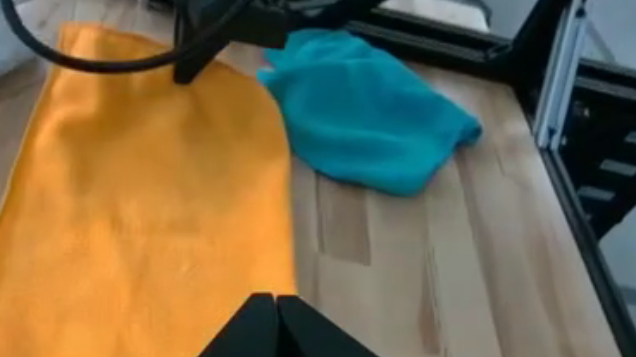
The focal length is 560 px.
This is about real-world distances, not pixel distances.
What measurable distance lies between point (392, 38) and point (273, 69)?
0.520 feet

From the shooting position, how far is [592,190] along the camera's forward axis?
2.407ft

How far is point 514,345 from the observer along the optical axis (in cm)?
38.6

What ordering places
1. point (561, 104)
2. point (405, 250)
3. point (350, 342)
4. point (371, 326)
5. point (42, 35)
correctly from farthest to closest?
1. point (561, 104)
2. point (42, 35)
3. point (405, 250)
4. point (371, 326)
5. point (350, 342)

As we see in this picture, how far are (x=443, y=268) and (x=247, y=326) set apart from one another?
1.153ft

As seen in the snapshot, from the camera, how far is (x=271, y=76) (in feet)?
1.576

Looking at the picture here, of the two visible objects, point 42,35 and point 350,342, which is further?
point 42,35

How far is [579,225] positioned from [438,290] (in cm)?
17.4

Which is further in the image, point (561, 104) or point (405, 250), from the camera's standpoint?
point (561, 104)

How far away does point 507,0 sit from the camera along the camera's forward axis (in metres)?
3.153

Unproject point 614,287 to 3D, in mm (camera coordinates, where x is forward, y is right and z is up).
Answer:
(462, 226, -85)

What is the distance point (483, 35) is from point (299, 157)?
317 mm

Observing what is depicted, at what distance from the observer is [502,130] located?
22.83 inches

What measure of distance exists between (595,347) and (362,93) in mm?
261

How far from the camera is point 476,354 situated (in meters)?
0.371

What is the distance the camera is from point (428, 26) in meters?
0.649

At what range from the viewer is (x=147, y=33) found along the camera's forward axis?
53.4 cm

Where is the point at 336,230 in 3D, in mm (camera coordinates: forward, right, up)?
(415, 13, -38)

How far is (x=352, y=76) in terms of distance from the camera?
1.640 ft

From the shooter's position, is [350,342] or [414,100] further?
[414,100]

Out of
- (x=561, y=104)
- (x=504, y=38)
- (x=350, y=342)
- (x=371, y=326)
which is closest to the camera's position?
(x=350, y=342)

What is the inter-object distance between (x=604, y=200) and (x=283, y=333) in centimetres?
74.9

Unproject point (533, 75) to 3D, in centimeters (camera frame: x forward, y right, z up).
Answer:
(64.0, 22.4, 10.7)
